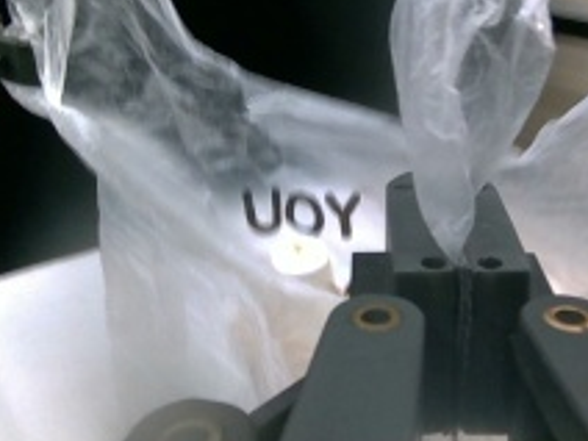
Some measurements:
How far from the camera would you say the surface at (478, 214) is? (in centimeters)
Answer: 10 cm
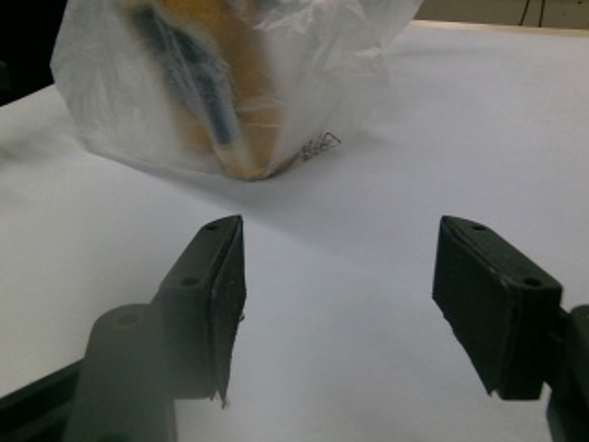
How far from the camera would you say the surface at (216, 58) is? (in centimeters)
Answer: 22 cm
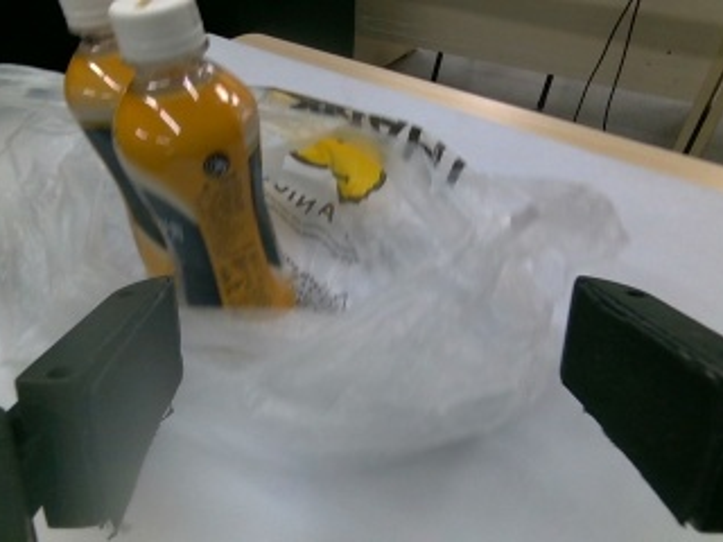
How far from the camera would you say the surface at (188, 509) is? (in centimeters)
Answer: 20 cm
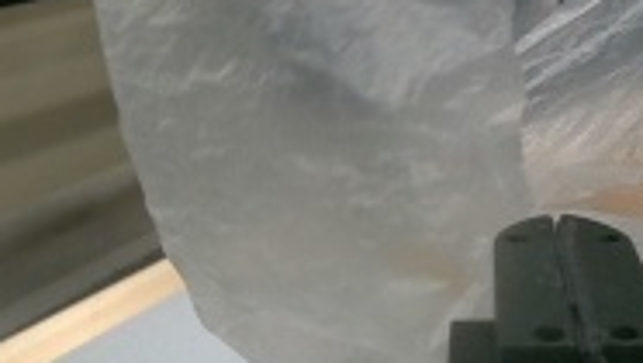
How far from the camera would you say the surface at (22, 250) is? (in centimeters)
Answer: 197 cm
